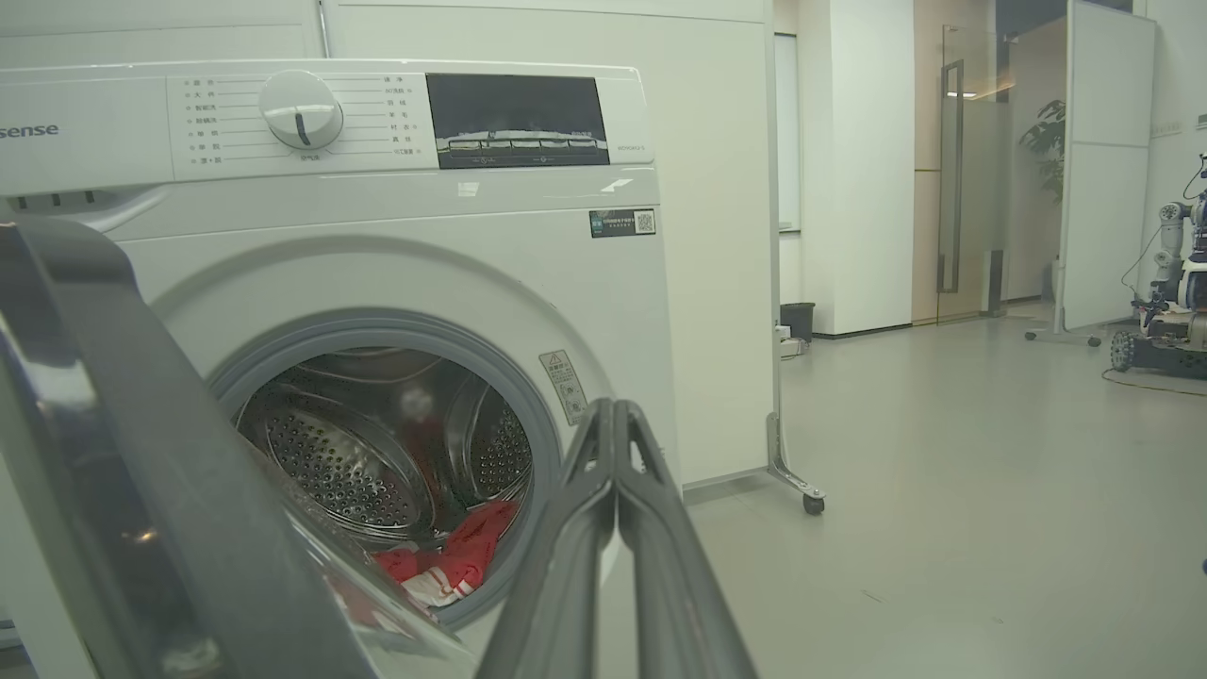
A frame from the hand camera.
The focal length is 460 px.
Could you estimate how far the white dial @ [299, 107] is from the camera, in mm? 339 mm
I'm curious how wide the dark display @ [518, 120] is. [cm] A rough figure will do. 8 cm
